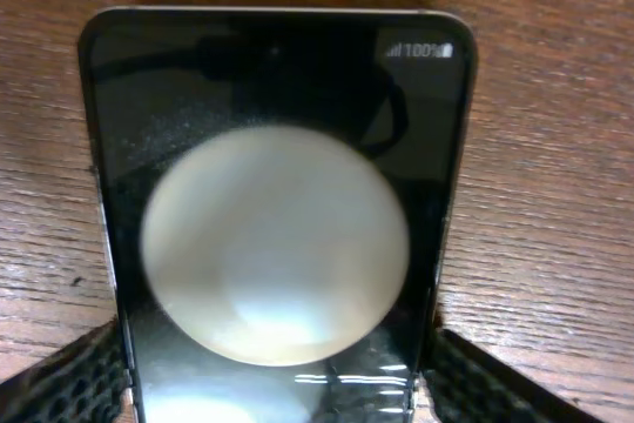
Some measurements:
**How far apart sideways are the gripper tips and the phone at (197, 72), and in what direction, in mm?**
Left by 16 mm

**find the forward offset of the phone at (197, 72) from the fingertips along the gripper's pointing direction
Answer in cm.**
0.7 cm

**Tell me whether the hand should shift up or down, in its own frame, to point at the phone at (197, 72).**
Up

